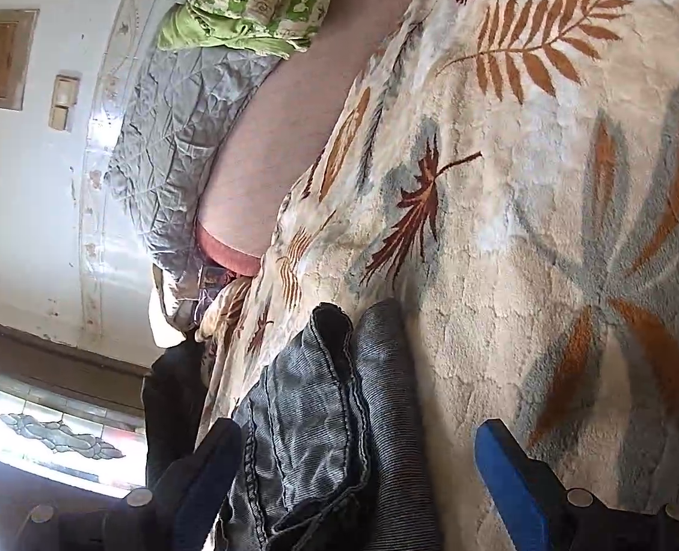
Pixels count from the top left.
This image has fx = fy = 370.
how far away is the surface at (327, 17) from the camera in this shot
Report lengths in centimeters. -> 48.5 centimeters
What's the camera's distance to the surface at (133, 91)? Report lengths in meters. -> 0.701 meters
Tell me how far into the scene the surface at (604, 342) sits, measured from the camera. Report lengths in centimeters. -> 9.7 centimeters
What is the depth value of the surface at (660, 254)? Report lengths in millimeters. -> 85 millimeters
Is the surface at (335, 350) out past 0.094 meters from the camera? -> Yep
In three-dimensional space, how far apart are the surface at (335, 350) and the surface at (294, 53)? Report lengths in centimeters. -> 52.4 centimeters
